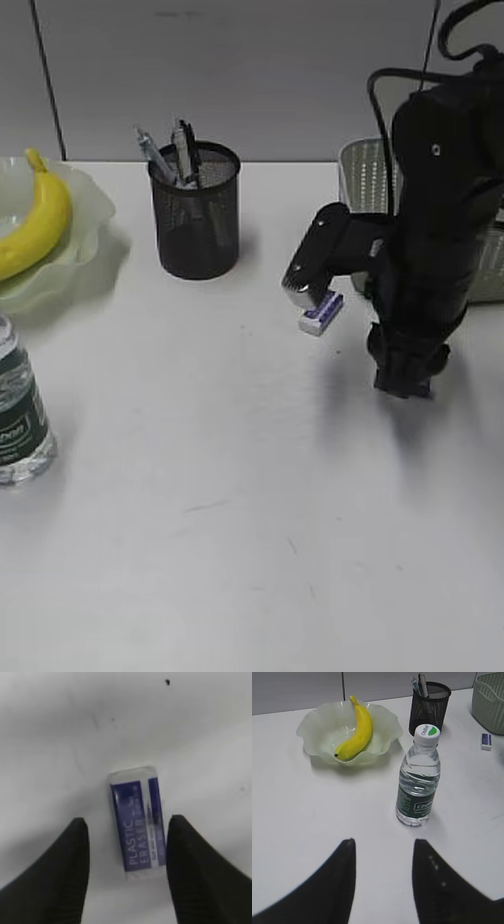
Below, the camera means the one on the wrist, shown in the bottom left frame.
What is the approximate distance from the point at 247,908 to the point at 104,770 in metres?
0.080

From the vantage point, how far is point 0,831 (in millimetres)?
137

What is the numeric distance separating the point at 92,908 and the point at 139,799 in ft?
0.220

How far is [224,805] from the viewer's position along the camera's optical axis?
14.3 centimetres

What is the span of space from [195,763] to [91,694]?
5.1cm

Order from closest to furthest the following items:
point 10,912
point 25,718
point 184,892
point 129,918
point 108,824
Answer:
point 10,912 → point 184,892 → point 25,718 → point 108,824 → point 129,918

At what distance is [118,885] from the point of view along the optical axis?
0.156 metres

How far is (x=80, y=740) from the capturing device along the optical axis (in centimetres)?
12.3

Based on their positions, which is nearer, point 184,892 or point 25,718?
point 184,892

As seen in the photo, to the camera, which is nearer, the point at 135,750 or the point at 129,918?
the point at 135,750

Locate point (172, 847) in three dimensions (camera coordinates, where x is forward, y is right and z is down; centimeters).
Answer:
(11.2, 1.6, 1.7)

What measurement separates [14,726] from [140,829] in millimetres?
64

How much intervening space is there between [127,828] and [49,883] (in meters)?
0.058

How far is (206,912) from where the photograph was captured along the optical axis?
7.5 centimetres

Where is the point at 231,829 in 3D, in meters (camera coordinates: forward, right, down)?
(0.149, 0.050, 0.015)

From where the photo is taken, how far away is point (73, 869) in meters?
0.091

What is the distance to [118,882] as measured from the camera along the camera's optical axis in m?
0.155

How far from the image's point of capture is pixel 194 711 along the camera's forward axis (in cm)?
12.3

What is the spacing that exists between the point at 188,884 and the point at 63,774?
0.066 m

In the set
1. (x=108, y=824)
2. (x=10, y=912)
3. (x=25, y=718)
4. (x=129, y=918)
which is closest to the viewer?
(x=10, y=912)

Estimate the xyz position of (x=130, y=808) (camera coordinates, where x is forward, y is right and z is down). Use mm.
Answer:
(127, 2, 4)

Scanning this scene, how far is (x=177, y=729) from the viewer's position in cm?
12.5

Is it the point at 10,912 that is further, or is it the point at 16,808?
the point at 16,808
